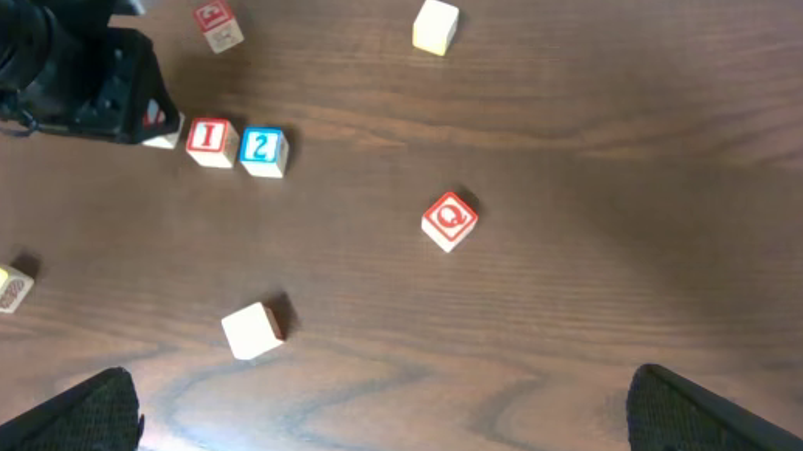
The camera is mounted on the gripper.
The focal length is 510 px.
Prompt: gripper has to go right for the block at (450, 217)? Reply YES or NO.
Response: YES

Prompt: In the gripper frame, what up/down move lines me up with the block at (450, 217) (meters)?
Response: 0.082 down

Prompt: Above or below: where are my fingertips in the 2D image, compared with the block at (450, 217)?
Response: below

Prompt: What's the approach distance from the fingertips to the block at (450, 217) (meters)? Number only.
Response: 0.269

